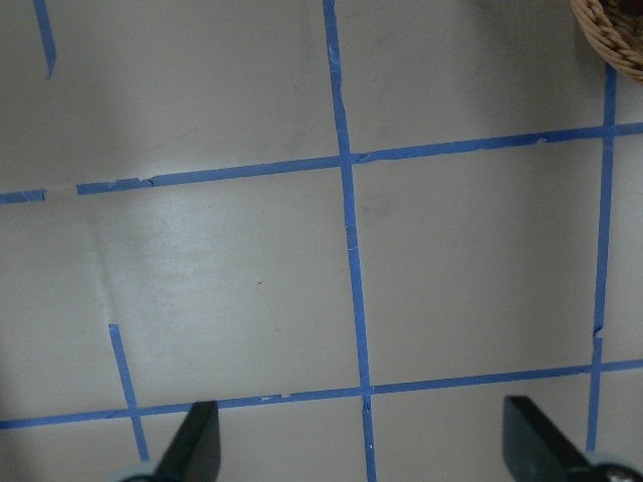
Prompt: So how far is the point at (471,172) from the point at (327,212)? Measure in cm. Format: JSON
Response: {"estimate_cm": 13.6}

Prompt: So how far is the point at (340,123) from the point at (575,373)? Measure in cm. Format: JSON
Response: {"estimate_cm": 34.7}

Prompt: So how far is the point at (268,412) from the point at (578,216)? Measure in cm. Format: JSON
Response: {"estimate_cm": 36.0}

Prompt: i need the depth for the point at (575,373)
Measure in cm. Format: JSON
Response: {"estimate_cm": 47.5}

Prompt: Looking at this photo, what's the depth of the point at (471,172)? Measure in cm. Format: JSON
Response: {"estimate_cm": 42.2}

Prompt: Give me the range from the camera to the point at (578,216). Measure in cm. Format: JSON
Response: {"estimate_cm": 43.2}

